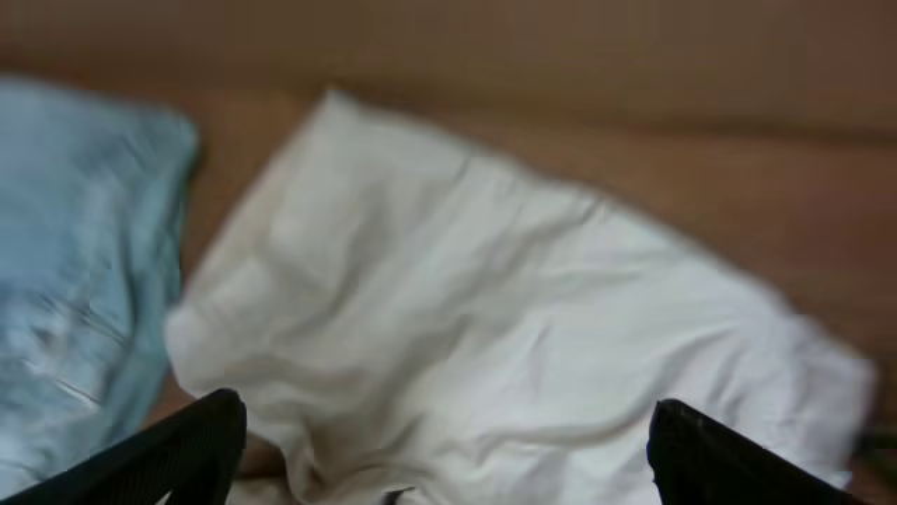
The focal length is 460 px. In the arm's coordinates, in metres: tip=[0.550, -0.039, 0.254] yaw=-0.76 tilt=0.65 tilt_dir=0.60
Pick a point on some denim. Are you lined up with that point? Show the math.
Denim: pixel (98, 153)
Spot straight below the gripper: (395, 357)
Gap right in the picture ≈ -0.200 m
Gap up in the picture ≈ 0.132 m
Picture right, in the arm's axes = (cos(yaw), sin(yaw)) = (cos(-0.76), sin(-0.76)) = (0.725, -0.689)
Picture up, in the arm's axes = (-sin(yaw), cos(yaw)) = (0.689, 0.725)
Move = gap right × picture right + gap up × picture up = -0.200 × (0.725, -0.689) + 0.132 × (0.689, 0.725) = (-0.054, 0.234) m
Target = tip + move = (0.550, -0.039) + (-0.054, 0.234) = (0.496, 0.195) m
Distance to move = √((-0.054)² + 0.234²) = 0.240 m
Lined up (within 0.02 m)? 0.240 ≥ 0.02, so no
